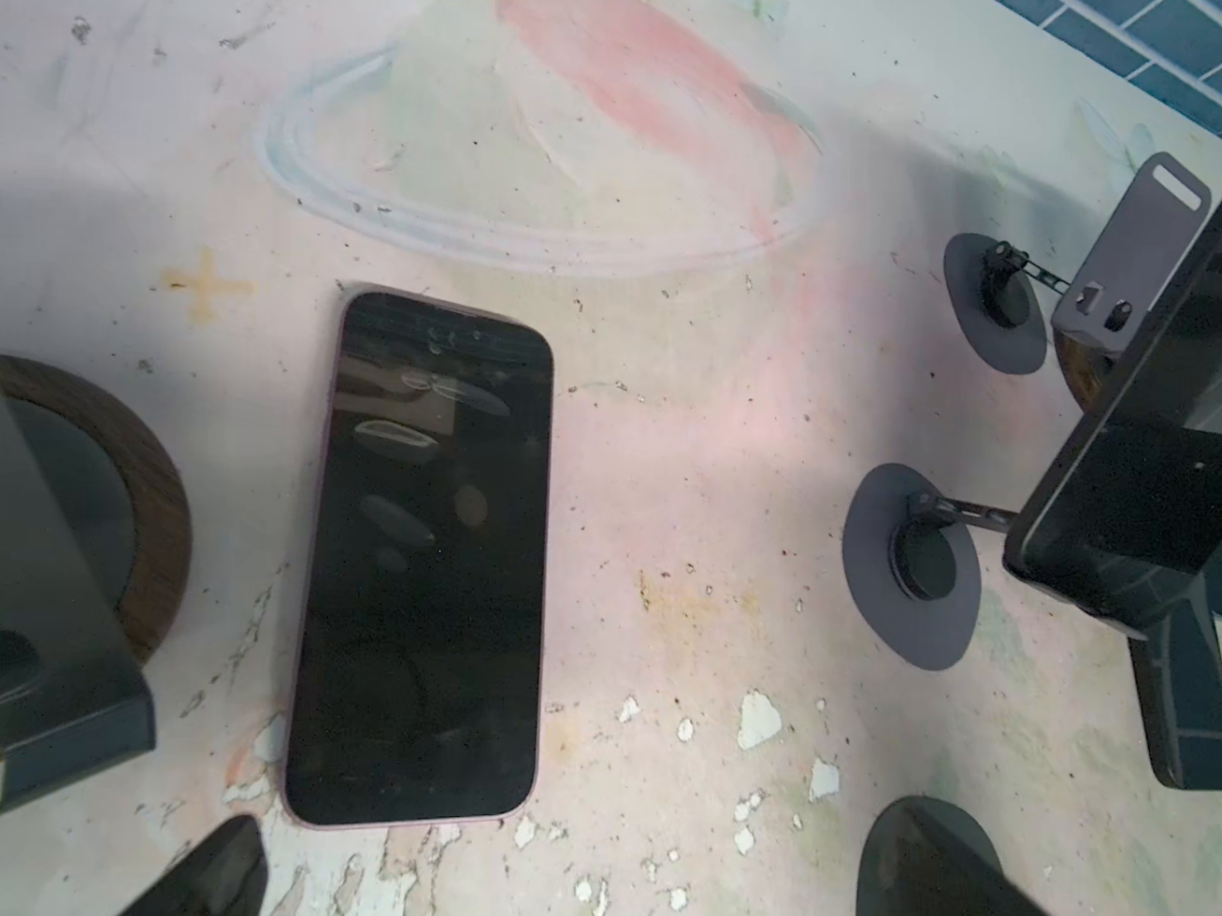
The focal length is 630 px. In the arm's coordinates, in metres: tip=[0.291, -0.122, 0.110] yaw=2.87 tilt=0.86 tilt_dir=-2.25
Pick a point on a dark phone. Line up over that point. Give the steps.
Dark phone: at (423, 626)
Where the gripper would land: (419, 769)
Gap right in the picture ≈ -0.001 m
Gap up in the picture ≈ 0.036 m
Picture right, in the arm's axes = (cos(yaw), sin(yaw)) = (cos(2.87), sin(2.87)) = (-0.963, 0.268)
Picture up, in the arm's axes = (-sin(yaw), cos(yaw)) = (-0.268, -0.963)
Move = gap right × picture right + gap up × picture up = -0.001 × (-0.963, 0.268) + 0.036 × (-0.268, -0.963) = (-0.009, -0.035) m
New position = tip + move = (0.291, -0.122) + (-0.009, -0.035) = (0.282, -0.157) m
Length of the move = √((-0.009)² + (-0.035)²) = 0.036 m
Lined up already (within 0.02 m)? 0.036 ≥ 0.02, so no
